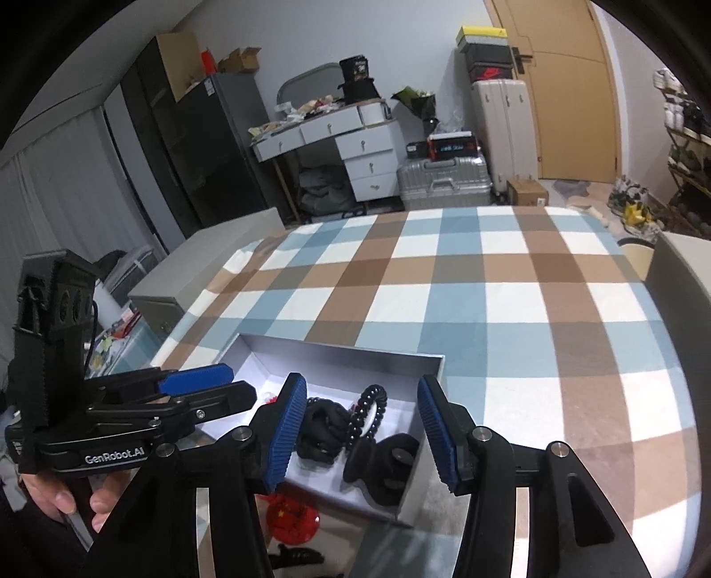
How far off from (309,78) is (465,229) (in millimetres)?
1957

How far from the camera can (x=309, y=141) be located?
144.9 centimetres

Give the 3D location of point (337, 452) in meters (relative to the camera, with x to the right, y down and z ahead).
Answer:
(-0.017, 0.095, 0.163)

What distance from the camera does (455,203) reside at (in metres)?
1.260

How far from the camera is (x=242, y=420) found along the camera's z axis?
8.66 inches

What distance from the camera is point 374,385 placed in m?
0.174

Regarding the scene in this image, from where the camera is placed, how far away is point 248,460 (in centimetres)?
6.5

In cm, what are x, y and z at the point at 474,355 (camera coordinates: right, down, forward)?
(9.6, 4.0, 22.1)

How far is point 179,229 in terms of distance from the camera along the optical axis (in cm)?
235.4

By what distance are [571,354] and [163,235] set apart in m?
3.486

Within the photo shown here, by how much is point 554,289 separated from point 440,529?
0.837ft

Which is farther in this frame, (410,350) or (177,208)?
(177,208)

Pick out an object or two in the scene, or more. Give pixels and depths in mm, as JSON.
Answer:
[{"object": "shallow grey box", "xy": [341, 352], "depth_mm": 188}, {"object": "red round badge", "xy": [292, 515], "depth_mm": 148}]

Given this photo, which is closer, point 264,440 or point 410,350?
point 264,440

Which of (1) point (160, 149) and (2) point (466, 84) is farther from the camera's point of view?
(1) point (160, 149)

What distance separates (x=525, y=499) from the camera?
0.120 meters

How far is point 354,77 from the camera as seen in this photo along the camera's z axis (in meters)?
1.157

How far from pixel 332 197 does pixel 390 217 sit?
4.852 feet
